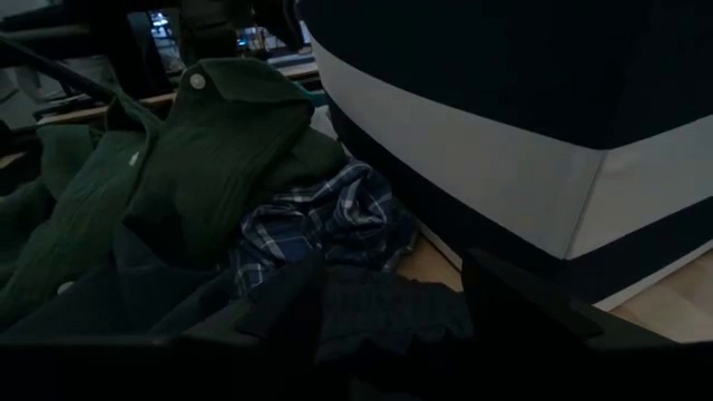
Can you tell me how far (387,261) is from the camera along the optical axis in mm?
294

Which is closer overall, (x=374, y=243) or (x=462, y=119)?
(x=462, y=119)

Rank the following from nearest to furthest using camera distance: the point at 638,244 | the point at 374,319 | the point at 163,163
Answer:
1. the point at 374,319
2. the point at 638,244
3. the point at 163,163

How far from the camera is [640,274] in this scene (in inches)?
9.14

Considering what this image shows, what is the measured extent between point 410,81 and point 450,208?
0.088 metres

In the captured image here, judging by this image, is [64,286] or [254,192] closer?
[64,286]

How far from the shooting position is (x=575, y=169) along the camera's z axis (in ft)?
0.471

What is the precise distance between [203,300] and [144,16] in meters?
1.134

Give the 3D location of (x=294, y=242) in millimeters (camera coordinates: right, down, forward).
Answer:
(-45, 29, 256)

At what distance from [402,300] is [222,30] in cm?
59.7

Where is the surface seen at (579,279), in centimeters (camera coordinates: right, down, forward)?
(11.9, 4.1, 19.2)

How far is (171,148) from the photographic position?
26.5 cm

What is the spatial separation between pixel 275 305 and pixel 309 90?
688 mm

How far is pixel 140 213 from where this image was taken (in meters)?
0.211

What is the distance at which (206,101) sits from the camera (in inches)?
11.21

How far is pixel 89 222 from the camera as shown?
233 mm

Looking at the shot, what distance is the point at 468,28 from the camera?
15.2cm

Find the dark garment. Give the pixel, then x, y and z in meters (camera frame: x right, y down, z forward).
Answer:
[379,318], at (0.010, 0.051, 0.159)
